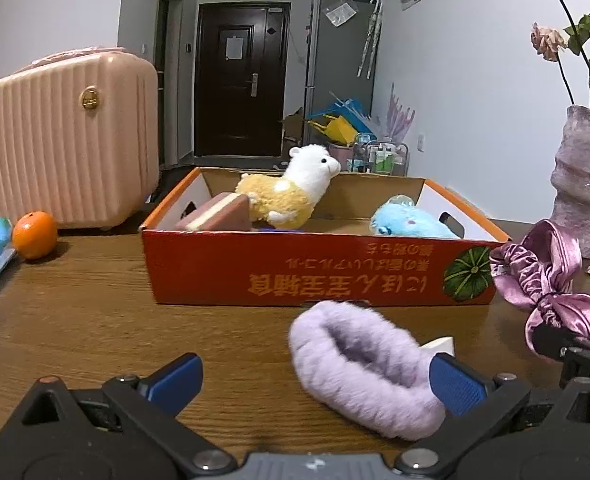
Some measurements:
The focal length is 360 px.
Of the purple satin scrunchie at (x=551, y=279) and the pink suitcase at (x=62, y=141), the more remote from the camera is the pink suitcase.
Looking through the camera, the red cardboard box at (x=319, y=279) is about 0.286 meters away.
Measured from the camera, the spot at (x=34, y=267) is 0.336 meters away.
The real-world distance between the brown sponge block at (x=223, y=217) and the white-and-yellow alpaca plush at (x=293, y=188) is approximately 0.137 meters.
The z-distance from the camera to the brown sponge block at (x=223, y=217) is 0.297 meters.
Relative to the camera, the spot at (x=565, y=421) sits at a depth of 0.058 meters.
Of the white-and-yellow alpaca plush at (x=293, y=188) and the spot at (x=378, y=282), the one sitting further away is the white-and-yellow alpaca plush at (x=293, y=188).
